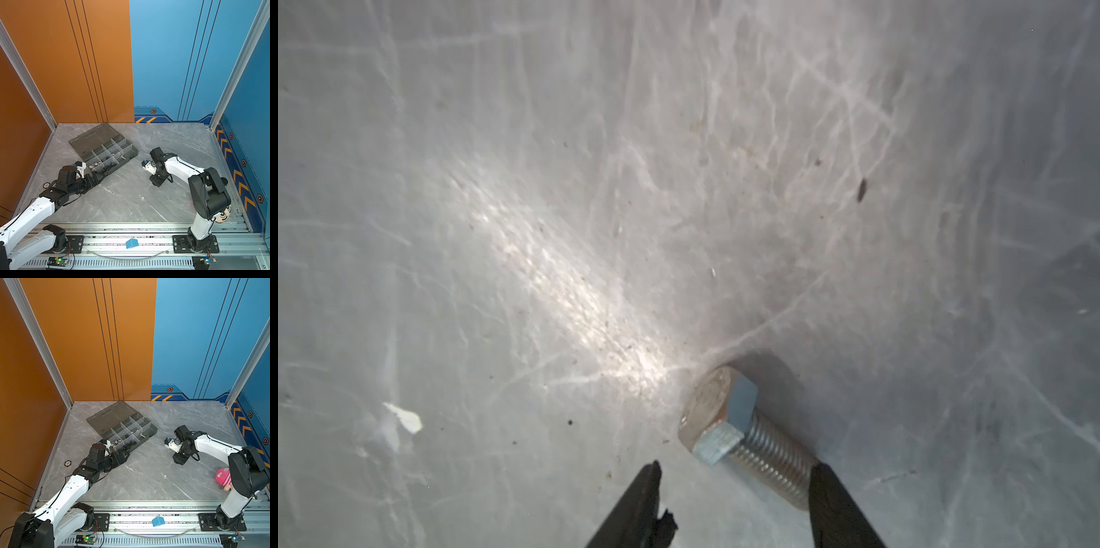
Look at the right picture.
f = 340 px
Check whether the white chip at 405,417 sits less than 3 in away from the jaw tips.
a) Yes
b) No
b
